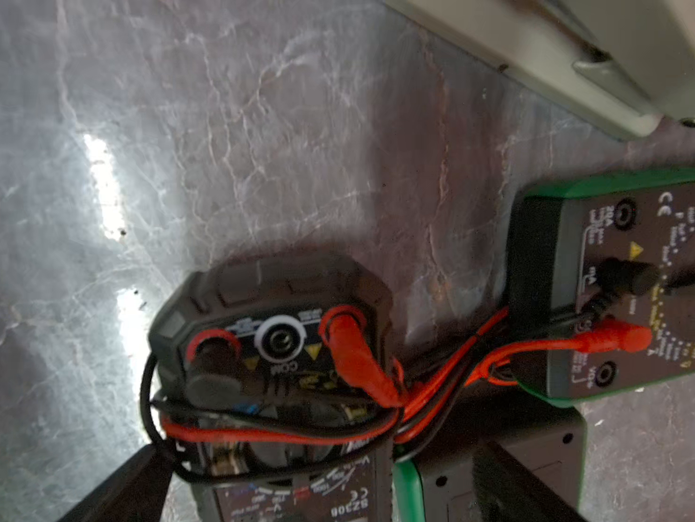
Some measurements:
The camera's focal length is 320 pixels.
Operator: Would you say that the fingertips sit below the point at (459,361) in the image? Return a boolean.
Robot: True.
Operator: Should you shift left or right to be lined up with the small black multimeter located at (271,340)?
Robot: Looks like left.
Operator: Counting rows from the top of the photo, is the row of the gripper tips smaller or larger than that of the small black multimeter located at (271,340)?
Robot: The row number is larger for the gripper tips.
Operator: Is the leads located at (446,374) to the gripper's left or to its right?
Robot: Right, I think.
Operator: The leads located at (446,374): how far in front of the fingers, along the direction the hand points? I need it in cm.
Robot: About 3.6 centimeters.
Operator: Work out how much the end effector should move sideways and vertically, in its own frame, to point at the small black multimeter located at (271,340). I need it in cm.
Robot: Go 1.4 centimeters to the left and 3.2 centimeters up.
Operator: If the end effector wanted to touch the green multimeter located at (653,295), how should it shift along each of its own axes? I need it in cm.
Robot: The TCP reaches the green multimeter located at (653,295) after a tool-frame translation of 12.2 centimeters to the right, 3.1 centimeters up and 3.7 centimeters forward.
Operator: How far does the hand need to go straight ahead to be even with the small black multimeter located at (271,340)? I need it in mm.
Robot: About 11 millimeters, forward only.
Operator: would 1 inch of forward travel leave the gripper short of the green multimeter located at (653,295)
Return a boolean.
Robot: True
